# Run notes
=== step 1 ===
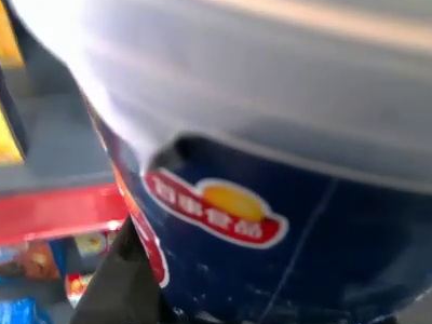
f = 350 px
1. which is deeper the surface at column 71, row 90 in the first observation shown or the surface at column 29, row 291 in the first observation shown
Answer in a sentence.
Of the surface at column 71, row 90 in the first observation shown and the surface at column 29, row 291 in the first observation shown, the one with the larger depth is the surface at column 29, row 291 in the first observation shown.
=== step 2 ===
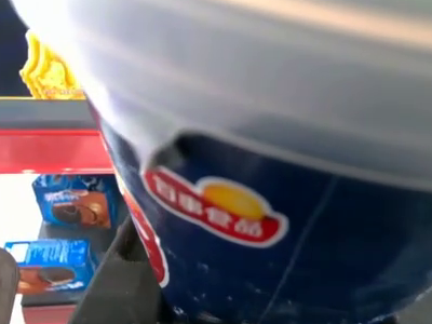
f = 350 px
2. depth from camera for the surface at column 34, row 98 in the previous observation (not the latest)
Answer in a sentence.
The camera depth at the surface at column 34, row 98 in the previous observation (not the latest) is 14.6 inches.
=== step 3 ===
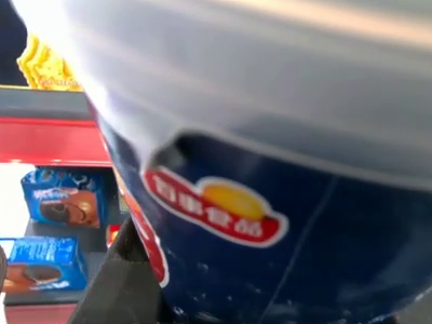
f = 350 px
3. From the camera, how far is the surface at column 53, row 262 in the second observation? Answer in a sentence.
The distance between the camera and the surface at column 53, row 262 in the second observation comes out to 22.0 inches.
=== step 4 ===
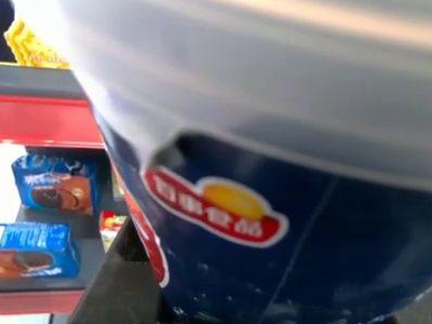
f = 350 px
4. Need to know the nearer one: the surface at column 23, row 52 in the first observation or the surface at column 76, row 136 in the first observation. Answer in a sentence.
Between the surface at column 23, row 52 in the first observation and the surface at column 76, row 136 in the first observation, the one closer to the camera is the surface at column 76, row 136 in the first observation.
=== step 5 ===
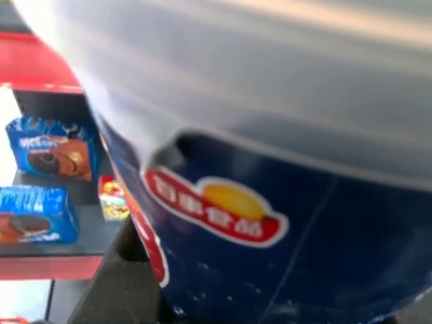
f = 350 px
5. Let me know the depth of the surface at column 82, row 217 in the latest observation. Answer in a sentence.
The surface at column 82, row 217 in the latest observation has a depth from the camera of 23.4 inches.
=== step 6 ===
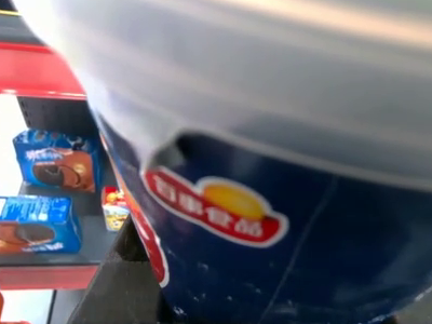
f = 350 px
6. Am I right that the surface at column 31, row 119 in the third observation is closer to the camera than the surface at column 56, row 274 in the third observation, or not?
yep
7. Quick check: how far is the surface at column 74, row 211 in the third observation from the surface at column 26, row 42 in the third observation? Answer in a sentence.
Taking depth into account, the surface at column 74, row 211 in the third observation and the surface at column 26, row 42 in the third observation are 16.2 inches apart.
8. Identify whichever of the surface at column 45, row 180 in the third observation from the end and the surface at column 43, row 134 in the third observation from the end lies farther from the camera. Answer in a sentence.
Of the surface at column 45, row 180 in the third observation from the end and the surface at column 43, row 134 in the third observation from the end, the more remote from the camera is the surface at column 45, row 180 in the third observation from the end.
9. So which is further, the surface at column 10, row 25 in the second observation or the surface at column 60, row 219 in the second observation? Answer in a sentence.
Checking the surface at column 10, row 25 in the second observation against the surface at column 60, row 219 in the second observation, the farther from the camera turns out to be the surface at column 60, row 219 in the second observation.
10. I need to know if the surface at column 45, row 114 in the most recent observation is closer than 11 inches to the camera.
nope
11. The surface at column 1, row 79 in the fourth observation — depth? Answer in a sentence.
Seen from the camera, the surface at column 1, row 79 in the fourth observation lies at a depth of 11.6 inches.
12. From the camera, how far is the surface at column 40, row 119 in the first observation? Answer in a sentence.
The distance from the camera to the surface at column 40, row 119 in the first observation is 13.7 inches.
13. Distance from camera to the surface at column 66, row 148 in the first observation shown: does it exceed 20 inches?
nope
